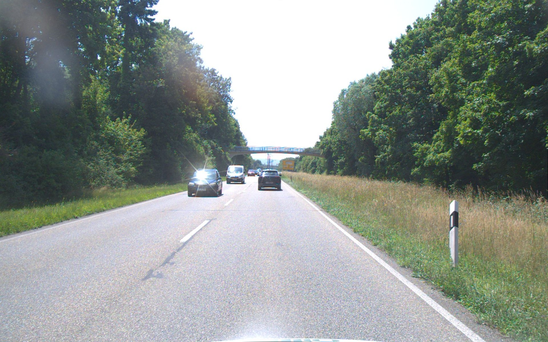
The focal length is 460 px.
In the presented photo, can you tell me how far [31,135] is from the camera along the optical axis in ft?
78.7

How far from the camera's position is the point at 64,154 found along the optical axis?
2526 cm

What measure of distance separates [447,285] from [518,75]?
17.0 m

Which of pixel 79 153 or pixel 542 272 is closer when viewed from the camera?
pixel 542 272

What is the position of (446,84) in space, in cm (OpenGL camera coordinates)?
(1242, 589, -3411)

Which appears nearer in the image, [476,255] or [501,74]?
[476,255]

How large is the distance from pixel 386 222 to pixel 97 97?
97.6ft

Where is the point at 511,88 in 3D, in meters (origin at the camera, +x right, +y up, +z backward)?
(11.13, 3.63, -22.00)

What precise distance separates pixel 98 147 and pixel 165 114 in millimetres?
14786

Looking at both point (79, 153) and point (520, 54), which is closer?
point (520, 54)

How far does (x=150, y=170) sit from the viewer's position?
1485 inches

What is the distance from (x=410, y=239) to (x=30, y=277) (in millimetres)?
7524

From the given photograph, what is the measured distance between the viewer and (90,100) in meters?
35.7

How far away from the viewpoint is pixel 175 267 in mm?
7181

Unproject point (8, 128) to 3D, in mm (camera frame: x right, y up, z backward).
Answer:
(-12459, 1763, -21261)

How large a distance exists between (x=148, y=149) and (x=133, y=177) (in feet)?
24.3

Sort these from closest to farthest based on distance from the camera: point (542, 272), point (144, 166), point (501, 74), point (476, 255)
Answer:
point (542, 272), point (476, 255), point (501, 74), point (144, 166)

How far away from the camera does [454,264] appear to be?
19.6 ft

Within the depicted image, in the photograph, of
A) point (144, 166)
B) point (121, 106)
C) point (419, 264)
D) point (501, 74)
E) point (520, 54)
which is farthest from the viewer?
point (121, 106)

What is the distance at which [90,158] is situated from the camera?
1115 inches

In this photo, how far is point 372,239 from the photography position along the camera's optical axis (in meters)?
10.2

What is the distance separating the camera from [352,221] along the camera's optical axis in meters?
13.1

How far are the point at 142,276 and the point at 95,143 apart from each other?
24.3 metres
